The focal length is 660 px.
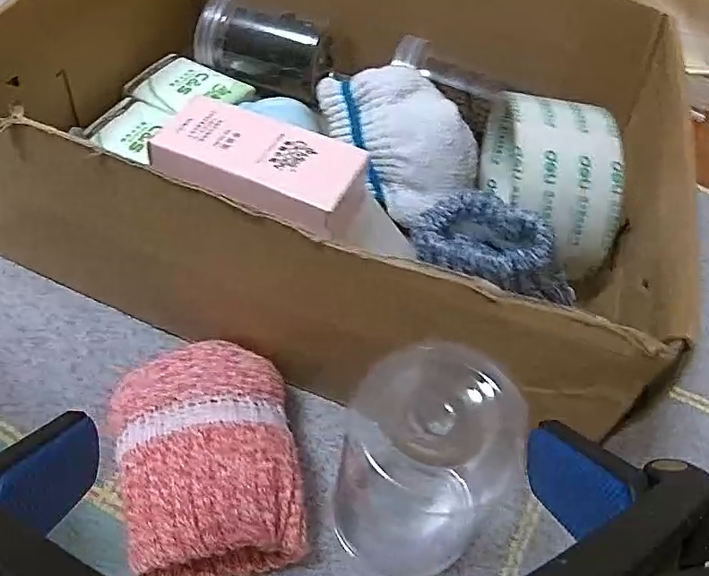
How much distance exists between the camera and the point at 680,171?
0.733ft

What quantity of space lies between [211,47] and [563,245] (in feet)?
0.737

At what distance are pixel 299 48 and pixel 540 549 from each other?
0.914ft

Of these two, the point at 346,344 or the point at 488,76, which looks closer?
the point at 346,344

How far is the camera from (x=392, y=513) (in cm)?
17.6

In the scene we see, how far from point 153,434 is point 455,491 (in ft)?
0.362

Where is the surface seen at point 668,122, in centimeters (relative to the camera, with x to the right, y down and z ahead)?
(13.5, -7.0, 25.7)

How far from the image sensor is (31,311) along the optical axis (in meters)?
0.279

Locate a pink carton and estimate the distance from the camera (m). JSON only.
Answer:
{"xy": [258, 165], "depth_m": 0.242}

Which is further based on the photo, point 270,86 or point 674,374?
point 270,86

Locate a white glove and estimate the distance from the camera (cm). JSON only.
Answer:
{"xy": [410, 138], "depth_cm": 29.7}

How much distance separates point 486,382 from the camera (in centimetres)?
17.7

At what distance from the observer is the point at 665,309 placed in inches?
7.71

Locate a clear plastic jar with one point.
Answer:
(428, 460)

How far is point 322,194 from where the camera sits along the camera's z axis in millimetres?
237

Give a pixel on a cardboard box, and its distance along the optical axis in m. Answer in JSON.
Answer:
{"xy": [177, 254], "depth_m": 0.217}

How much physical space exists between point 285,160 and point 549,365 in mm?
122

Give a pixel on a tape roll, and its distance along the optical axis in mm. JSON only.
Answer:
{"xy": [554, 174], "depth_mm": 257}

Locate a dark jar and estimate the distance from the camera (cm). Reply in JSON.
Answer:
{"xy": [263, 44], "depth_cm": 35.4}

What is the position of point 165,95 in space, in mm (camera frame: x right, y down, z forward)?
(-103, -105, 345)

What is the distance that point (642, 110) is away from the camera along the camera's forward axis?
1.037 ft

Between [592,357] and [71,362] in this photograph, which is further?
[71,362]

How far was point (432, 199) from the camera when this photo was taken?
0.305 m
